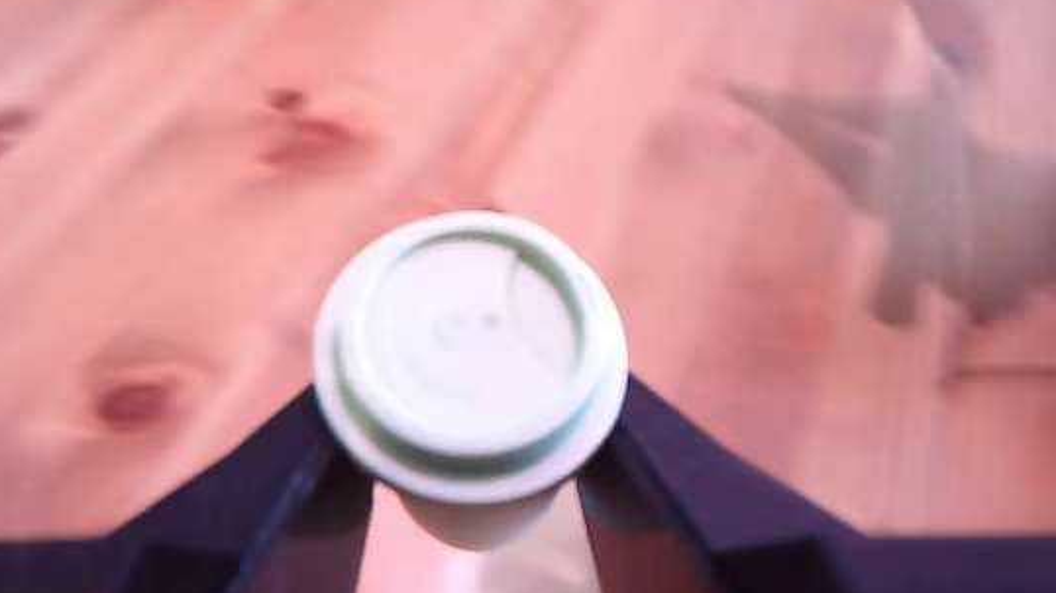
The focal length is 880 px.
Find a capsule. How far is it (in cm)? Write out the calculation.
Position in the image: (470, 358)
Edge pixels: (351, 261), (587, 460)
Apparent size = √((587 - 351)² + (460 - 261)²) = 309 px
Physical size ≈ 3.2 cm
Depth = focal length × physical size / apparent size = 880 × 3.2 / 309 = 9.1 cm
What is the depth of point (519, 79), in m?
0.410
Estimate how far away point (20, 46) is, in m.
0.402
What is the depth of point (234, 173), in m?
0.361
